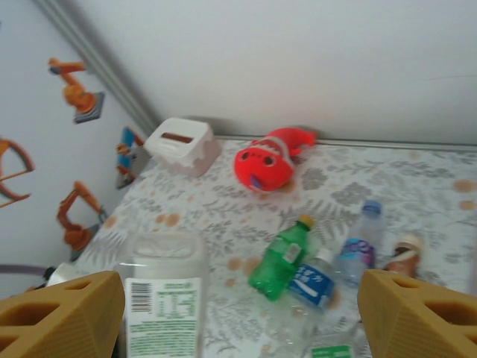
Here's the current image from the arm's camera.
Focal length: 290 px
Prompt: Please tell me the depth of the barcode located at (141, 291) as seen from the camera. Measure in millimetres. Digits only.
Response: 204

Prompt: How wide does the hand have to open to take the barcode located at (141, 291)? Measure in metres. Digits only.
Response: 0.014

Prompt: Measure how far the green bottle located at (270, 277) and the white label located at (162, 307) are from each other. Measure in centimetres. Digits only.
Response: 30.2

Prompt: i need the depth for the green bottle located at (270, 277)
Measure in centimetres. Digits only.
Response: 48.5

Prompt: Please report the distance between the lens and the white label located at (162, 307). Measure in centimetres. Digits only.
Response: 21.2

